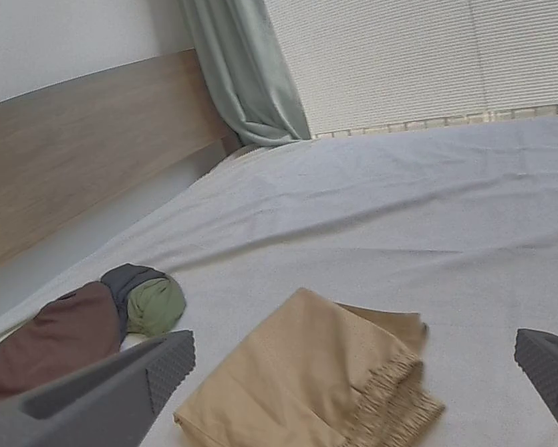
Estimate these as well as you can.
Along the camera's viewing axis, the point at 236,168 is 1286 mm out.
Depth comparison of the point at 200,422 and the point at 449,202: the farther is the point at 449,202.
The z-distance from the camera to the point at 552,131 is 710 mm.
